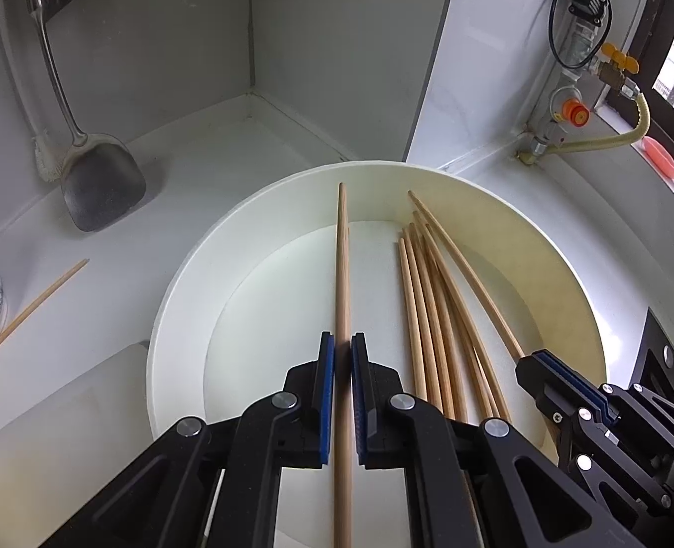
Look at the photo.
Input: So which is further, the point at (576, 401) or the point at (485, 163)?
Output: The point at (485, 163) is the more distant one.
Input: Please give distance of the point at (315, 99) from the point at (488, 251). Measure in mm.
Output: Around 228 mm.
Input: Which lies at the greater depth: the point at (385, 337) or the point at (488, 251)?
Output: Farther: the point at (488, 251)
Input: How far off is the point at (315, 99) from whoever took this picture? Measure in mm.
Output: Its depth is about 280 mm.
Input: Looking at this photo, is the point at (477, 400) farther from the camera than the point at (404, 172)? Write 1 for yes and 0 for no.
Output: 0
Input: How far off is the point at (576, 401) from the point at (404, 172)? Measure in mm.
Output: Approximately 196 mm.
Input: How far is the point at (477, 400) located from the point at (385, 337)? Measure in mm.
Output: That's roughly 82 mm.
